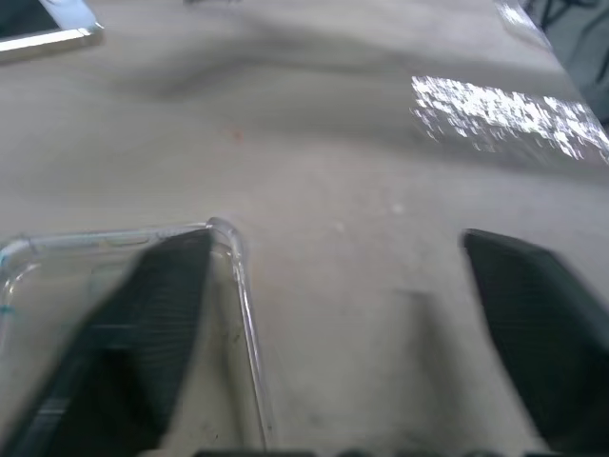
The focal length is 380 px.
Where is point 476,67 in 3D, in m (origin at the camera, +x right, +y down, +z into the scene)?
(0.095, -0.091, 0.206)

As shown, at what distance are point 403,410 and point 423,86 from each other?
6.07 inches

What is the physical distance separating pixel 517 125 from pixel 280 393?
167mm

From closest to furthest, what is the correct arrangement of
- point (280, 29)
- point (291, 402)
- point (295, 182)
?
point (291, 402) → point (295, 182) → point (280, 29)

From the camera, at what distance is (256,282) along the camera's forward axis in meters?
0.110

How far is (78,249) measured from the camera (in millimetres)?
107

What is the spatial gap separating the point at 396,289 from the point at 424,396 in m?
0.031

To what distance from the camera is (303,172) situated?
140mm

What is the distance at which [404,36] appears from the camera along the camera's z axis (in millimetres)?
213

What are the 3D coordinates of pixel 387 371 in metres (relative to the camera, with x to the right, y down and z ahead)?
(0.022, 0.038, 0.100)

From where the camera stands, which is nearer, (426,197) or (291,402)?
(291,402)

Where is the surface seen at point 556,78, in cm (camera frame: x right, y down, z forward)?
(14.4, -8.7, 21.2)

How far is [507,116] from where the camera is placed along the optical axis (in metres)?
0.183

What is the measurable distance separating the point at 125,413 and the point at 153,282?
0.022 meters

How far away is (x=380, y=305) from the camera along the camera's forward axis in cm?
11.2

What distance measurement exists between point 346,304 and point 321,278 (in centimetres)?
1.1

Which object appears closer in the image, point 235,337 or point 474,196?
point 235,337

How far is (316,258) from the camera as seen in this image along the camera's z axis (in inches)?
4.68

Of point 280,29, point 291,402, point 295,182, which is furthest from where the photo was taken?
point 280,29

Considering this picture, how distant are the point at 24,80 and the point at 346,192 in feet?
0.458

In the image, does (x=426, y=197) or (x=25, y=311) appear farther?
(x=426, y=197)

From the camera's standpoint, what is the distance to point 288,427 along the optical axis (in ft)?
0.293

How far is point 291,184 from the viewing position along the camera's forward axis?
5.34 inches
